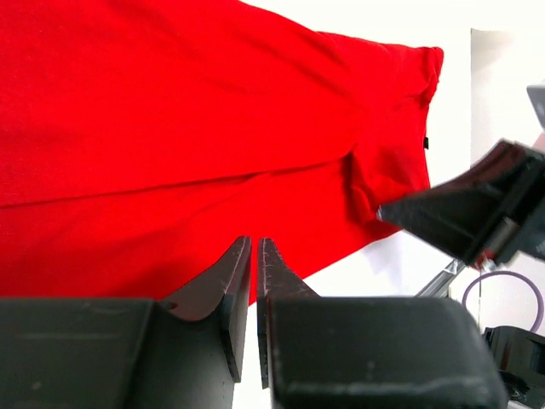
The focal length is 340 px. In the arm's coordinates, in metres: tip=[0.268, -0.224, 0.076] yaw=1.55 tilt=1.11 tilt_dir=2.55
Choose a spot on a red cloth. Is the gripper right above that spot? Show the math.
Red cloth: at (171, 129)
Spot straight below the gripper: (178, 234)
Offset right in the image ~ -0.006 m
Offset up in the image ~ 0.058 m
Image right, in the arm's axes = (cos(yaw), sin(yaw)) = (cos(1.55), sin(1.55)) = (0.021, 1.000)
Image up, in the arm's axes = (-sin(yaw), cos(yaw)) = (-1.000, 0.021)
Move = offset right * image right + offset up * image up = -0.006 * (0.021, 1.000) + 0.058 * (-1.000, 0.021) = (-0.058, -0.005) m
Goal = tip + move = (0.268, -0.224) + (-0.058, -0.005) = (0.210, -0.229) m
Length of the move = sqrt((-0.058)**2 + (-0.005)**2) = 0.058 m
Lined up (within 0.02 m)? 0.058 >= 0.02, so no
